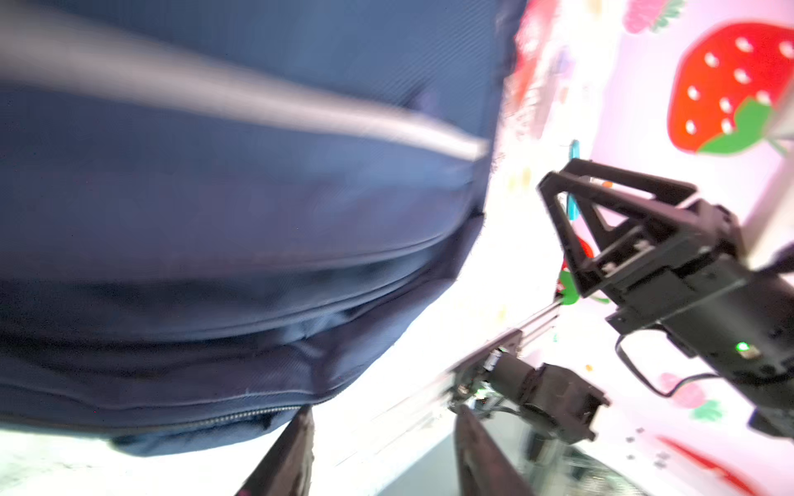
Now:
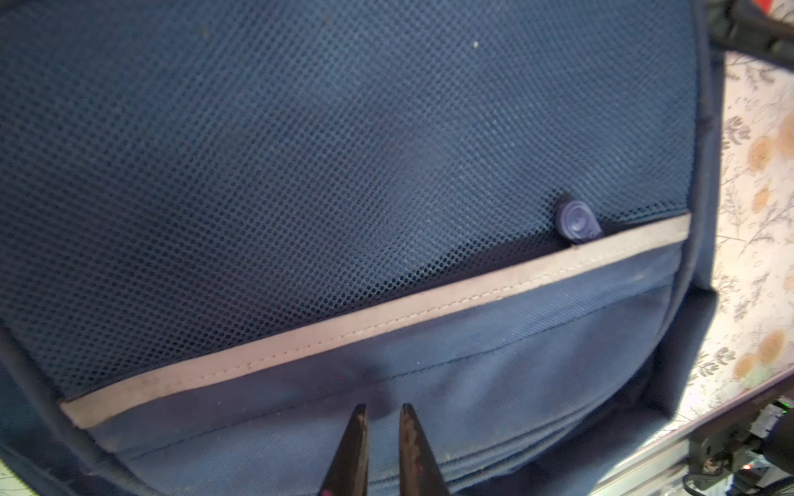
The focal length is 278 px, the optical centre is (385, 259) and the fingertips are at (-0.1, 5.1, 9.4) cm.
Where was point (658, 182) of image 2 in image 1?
[463, 112]
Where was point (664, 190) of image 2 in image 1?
[466, 120]
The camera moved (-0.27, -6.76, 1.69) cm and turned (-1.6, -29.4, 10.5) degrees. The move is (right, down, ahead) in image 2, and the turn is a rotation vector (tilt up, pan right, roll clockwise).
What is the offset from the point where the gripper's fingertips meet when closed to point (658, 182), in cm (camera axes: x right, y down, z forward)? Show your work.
In image 1: (463, 112)
Lens distortion: small
With the camera's turn undone = (463, 112) rotated by (1.6, 29.4, -10.5) degrees = (620, 20)
Disparity in y = 20 − 182 = -162 px
Pixels from centre = 20 − 259 = -239 px
Depth = (focal length × move down − pixels from centre × move ahead) / disparity = (278 × (-6.76) − (-239) × 1.69) / (-162) = (-1879.28 − (-403.91)) / (-162) = -1475.37 / (-162) = 9.1 cm
Right of the camera = (x − centre x) × depth / focal length = (658 − 385) × 9.1 / 278 = 8.9 cm
Down from the camera = (y − centre y) × depth / focal length = (182 − 259) × 9.1 / 278 = -2.5 cm
Offset = (right, down, depth) − fingertips = (8.9, -2.5, 9.1) − (-0.1, 5.1, 9.4) = (9.0, -7.6, -0.3) cm
Would the fingertips close on that exact spot? no
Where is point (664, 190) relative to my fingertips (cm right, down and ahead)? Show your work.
In image 1: (466, 120)
Lens distortion: small
With the camera's turn undone = (466, 120) rotated by (1.6, 29.4, -10.5) degrees = (628, 28)
Disparity in y = 28 − 190 = -162 px
Pixels from centre = 28 − 259 = -231 px
Depth = (focal length × move down − pixels from centre × move ahead) / disparity = (278 × (-6.76) − (-231) × 1.69) / (-162) = (-1879.28 − (-390.39)) / (-162) = -1488.89 / (-162) = 9.2 cm
Right of the camera = (x − centre x) × depth / focal length = (664 − 385) × 9.2 / 278 = 9.2 cm
Down from the camera = (y − centre y) × depth / focal length = (190 − 259) × 9.2 / 278 = -2.3 cm
Offset = (right, down, depth) − fingertips = (9.2, -2.3, 9.2) − (-0.1, 5.1, 9.4) = (9.3, -7.4, -0.2) cm
Would the fingertips close on that exact spot? no
